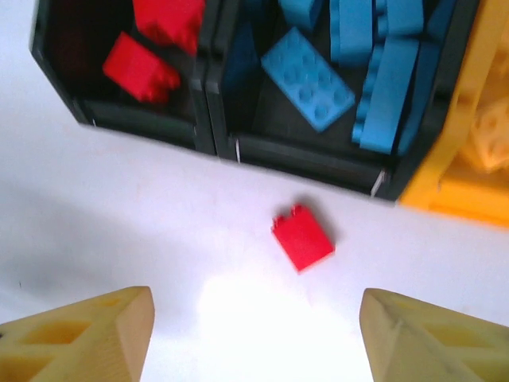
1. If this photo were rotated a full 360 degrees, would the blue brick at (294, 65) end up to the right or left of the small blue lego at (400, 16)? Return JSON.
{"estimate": "left"}
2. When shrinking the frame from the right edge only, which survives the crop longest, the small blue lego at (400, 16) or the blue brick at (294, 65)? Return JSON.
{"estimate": "the blue brick"}
